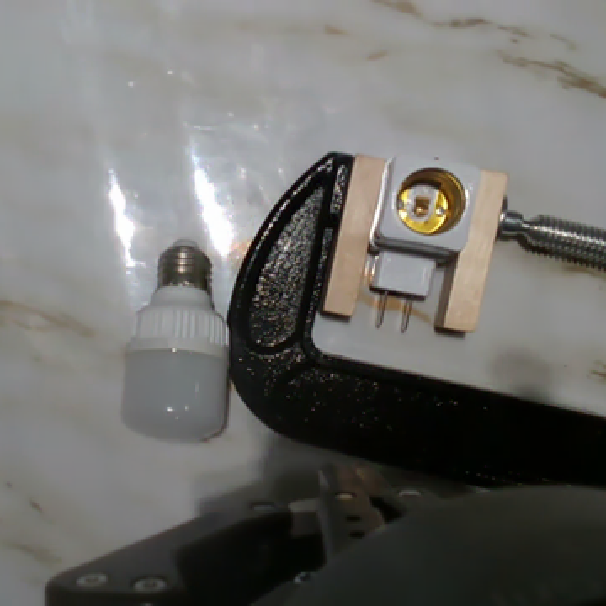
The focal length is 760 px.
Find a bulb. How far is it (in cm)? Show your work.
Location: (175, 394)
Endpoints: (172, 438), (186, 241)
Size in pixels = √((186 − 172)² + (438 − 241)²) = 197 px
True size ≈ 9.7 cm
Distance from the camera = focal length × true size ÷ size in pixels = 760 × 9.7 ÷ 197 = 37.4 cm
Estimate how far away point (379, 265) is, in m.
0.365
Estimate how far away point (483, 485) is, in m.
0.368
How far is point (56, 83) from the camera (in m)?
0.386
